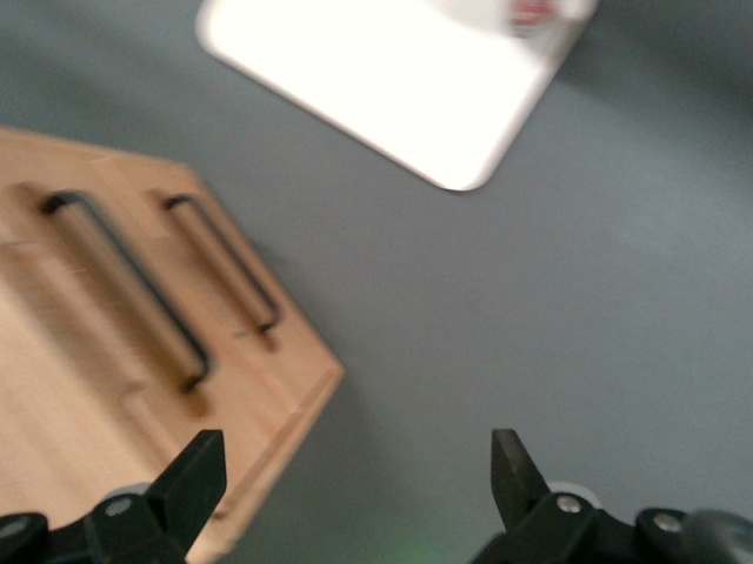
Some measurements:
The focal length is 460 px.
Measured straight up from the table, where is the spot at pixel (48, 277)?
roughly 12.1 in
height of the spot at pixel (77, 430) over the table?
roughly 13.3 in
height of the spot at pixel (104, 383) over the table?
roughly 12.7 in
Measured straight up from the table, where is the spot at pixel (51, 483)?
roughly 13.3 in
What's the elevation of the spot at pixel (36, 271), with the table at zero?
roughly 12.2 in
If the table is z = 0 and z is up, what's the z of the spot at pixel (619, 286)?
roughly 0.0 in
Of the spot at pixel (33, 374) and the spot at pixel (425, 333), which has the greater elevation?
the spot at pixel (33, 374)
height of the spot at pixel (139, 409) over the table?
roughly 12.4 in
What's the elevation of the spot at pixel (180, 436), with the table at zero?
roughly 11.9 in
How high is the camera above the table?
roughly 22.2 in
